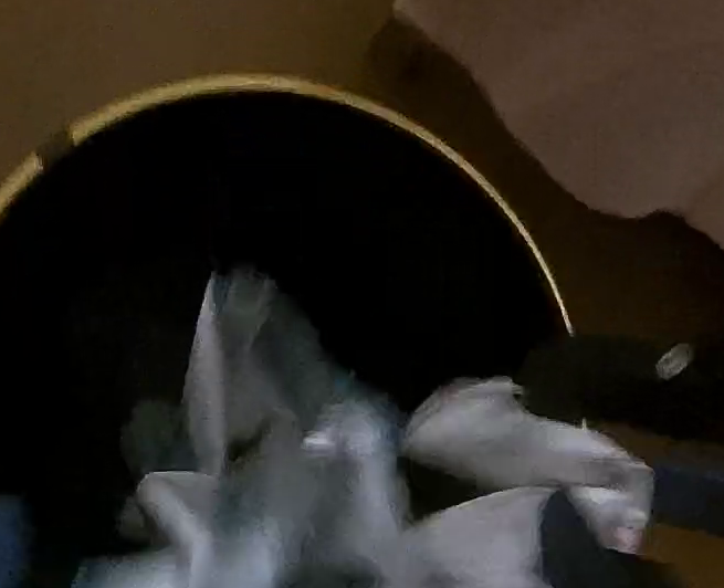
In this image, the depth of the point at (713, 62) is roughly 291 mm.
The camera sees the point at (595, 260) at a depth of 552 mm.
Measured point to point, the point at (170, 55) and the point at (713, 62) are 409 mm apart.
The distance between the lens and the point at (158, 24) is 519 mm.
The point at (654, 285) sits 565 mm from the camera.
Comparing how far the point at (597, 179) and the point at (170, 55) are from the camera, the nearer is the point at (597, 179).
Measured in 3D, the distance from the point at (597, 179) to the point at (575, 96) is 56 mm.
